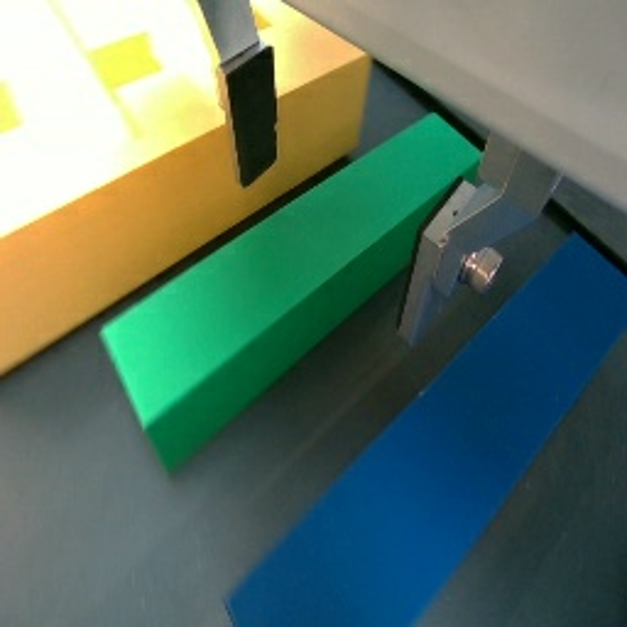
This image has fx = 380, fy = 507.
So how far away from us is the green bar in this picture in inches? Answer: about 5.5 inches
How long is the green bar from one end to the other in inches? Answer: about 7.7 inches
